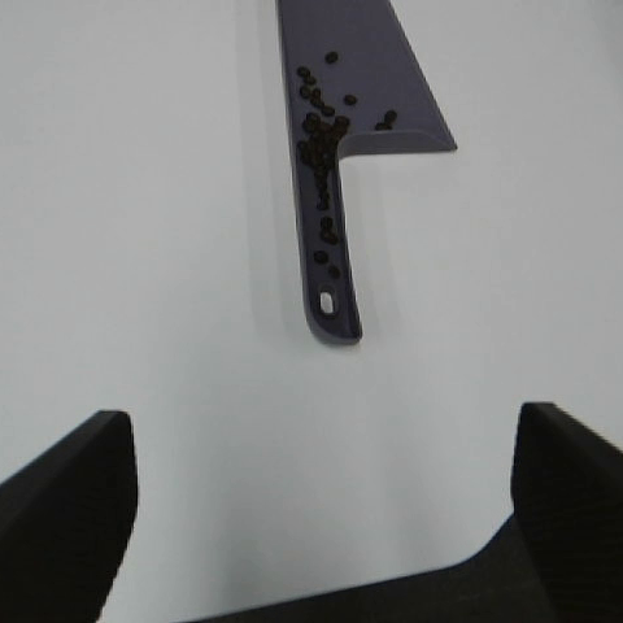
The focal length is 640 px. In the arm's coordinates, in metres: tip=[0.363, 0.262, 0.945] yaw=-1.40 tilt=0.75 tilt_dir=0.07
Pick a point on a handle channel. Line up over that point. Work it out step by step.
Handle channel: pixel (327, 232)
Spot straight below the gripper: (271, 506)
Error right in the image ≈ 0.028 m
Error up in the image ≈ 0.157 m
Image right, in the arm's axes = (cos(yaw), sin(yaw)) = (cos(-1.40), sin(-1.40)) = (0.170, -0.985)
Image up, in the arm's axes = (-sin(yaw), cos(yaw)) = (0.985, 0.170)
Move = error right × image right + error up × image up = 0.028 × (0.170, -0.985) + 0.157 × (0.985, 0.170) = (0.159, -0.001) m
Goal = tip + move = (0.363, 0.262) + (0.159, -0.001) = (0.522, 0.261) m
Distance to move = √(0.159² + (-0.001)²) = 0.159 m
Lined up to begin with (within 0.02 m)? 0.159 ≥ 0.02, so no
